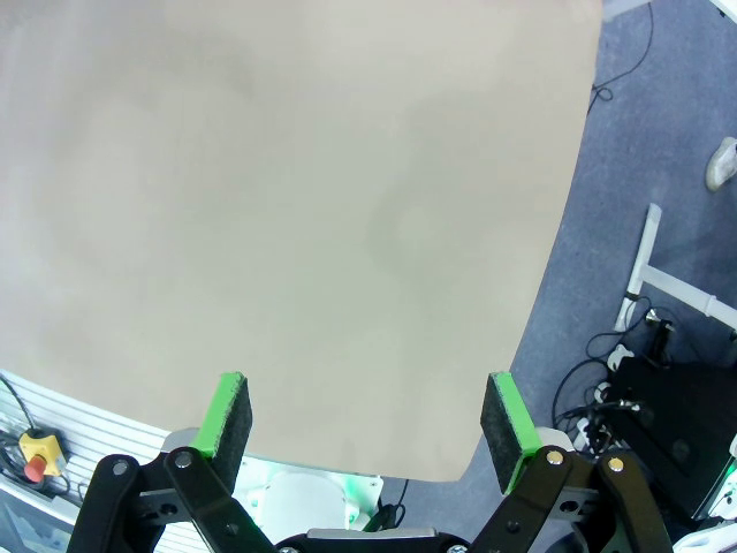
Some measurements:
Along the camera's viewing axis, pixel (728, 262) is 1417 mm out.
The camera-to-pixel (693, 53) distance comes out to 1153 mm.
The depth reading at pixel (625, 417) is 1305 mm.
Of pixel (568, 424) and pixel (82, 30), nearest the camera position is pixel (82, 30).
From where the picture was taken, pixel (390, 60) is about 349 mm away.
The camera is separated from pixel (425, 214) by 393 mm.
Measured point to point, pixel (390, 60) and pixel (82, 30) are 336 mm apart.
